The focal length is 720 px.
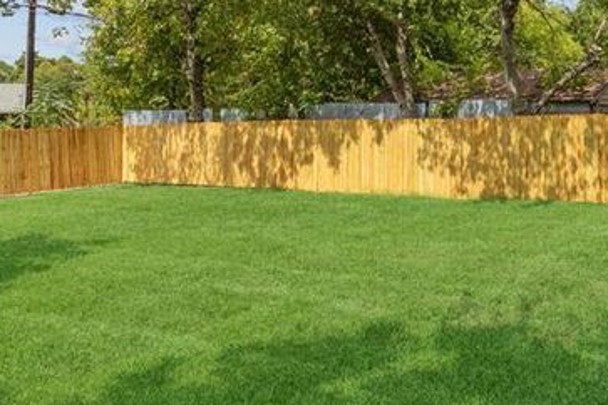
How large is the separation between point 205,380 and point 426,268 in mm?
2505

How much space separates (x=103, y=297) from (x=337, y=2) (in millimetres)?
7827

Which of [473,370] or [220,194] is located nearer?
[473,370]

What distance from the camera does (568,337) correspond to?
378cm

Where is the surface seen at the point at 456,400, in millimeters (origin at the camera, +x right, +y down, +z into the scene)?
(649, 821, 3102)

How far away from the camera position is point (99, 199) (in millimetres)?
11571

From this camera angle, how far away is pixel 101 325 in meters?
4.81

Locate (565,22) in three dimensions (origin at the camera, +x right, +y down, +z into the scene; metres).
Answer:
(4.55, -3.13, 11.84)

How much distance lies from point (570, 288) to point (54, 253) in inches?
188

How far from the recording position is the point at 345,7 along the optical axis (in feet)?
40.0

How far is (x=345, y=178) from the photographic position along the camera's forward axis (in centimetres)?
1163

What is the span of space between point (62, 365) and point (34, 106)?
13184mm

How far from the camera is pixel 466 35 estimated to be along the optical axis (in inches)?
549

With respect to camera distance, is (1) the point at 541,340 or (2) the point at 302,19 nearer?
(1) the point at 541,340

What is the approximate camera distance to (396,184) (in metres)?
11.0

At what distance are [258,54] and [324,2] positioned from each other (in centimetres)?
397

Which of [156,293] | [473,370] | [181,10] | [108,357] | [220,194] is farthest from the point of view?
[181,10]

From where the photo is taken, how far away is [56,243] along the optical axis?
7.91m

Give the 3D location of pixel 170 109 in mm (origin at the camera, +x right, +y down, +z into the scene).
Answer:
(-3116, -2305, 18242)

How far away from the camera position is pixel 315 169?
39.3 feet

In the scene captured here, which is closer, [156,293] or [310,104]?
[156,293]

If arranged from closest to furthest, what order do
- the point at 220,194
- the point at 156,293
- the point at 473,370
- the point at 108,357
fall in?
the point at 473,370, the point at 108,357, the point at 156,293, the point at 220,194

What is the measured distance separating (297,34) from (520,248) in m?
7.68
